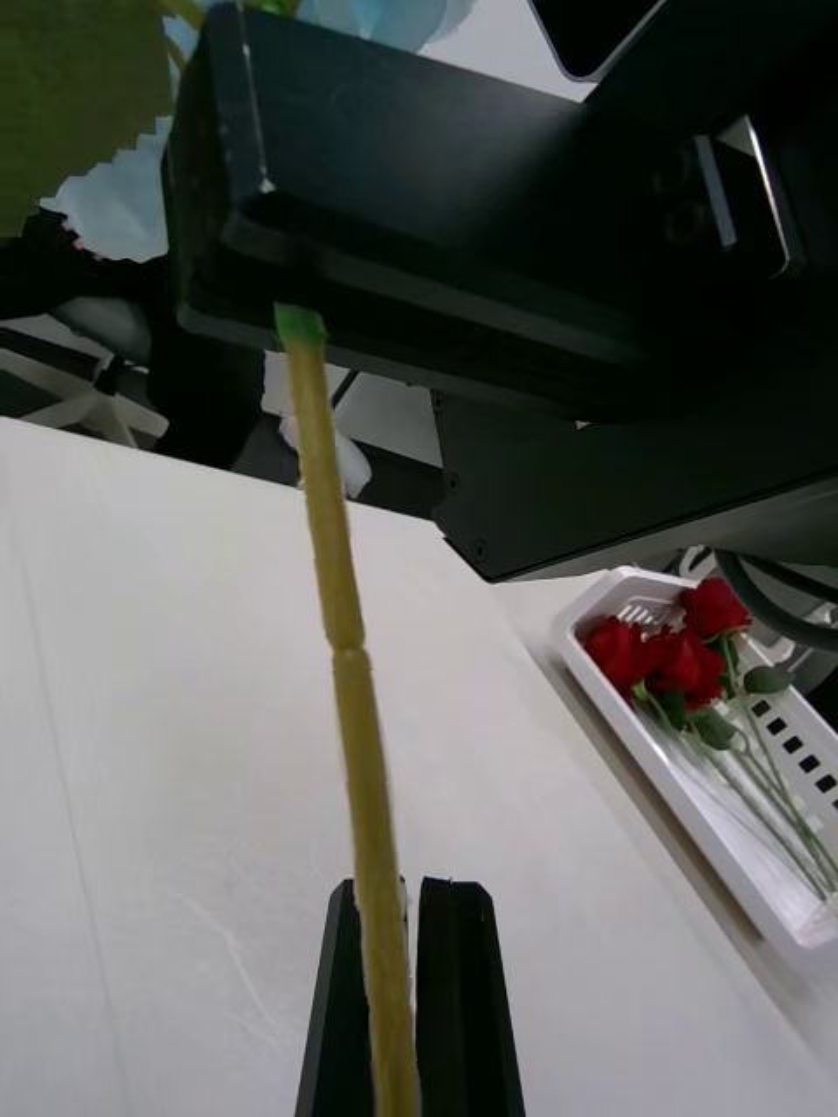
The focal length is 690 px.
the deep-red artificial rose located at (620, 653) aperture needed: 6.2 cm
